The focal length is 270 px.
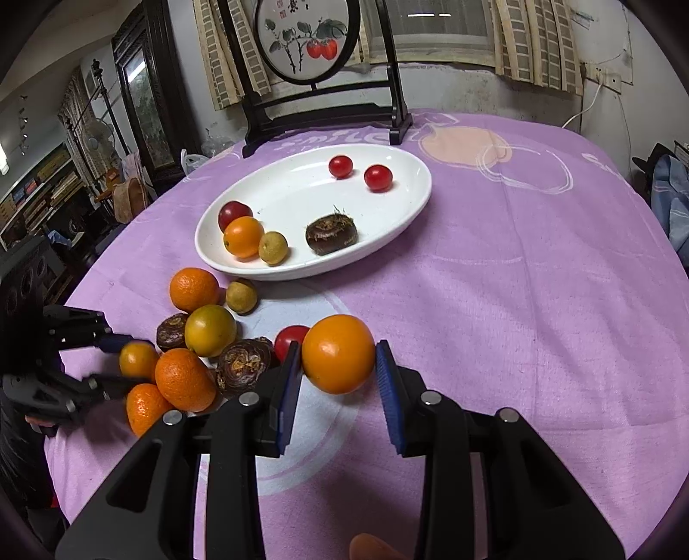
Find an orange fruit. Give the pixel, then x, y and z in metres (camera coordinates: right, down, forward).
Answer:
[338,354], at (-0.001, 0.031, 0.109)

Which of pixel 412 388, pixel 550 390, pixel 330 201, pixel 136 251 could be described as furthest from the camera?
pixel 136 251

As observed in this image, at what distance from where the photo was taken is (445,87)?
2.525 feet

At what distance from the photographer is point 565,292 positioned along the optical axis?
14.7 centimetres

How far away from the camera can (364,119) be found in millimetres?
452

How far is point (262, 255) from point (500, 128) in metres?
0.470

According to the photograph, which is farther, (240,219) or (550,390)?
(240,219)

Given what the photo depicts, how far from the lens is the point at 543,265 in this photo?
0.170m

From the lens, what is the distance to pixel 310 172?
341 millimetres

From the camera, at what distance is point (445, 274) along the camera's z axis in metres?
0.191

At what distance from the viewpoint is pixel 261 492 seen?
4.26 inches

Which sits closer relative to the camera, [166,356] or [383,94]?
[166,356]

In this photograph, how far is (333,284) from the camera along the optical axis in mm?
206

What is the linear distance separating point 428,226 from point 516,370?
5.97 inches

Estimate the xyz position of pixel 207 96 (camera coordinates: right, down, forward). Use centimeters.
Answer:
(-78.3, -108.6, 112.7)

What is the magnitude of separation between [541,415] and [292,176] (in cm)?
37.3

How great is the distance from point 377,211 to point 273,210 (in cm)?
13.0

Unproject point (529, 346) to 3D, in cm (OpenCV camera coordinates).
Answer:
(11.8, 4.1, 13.2)
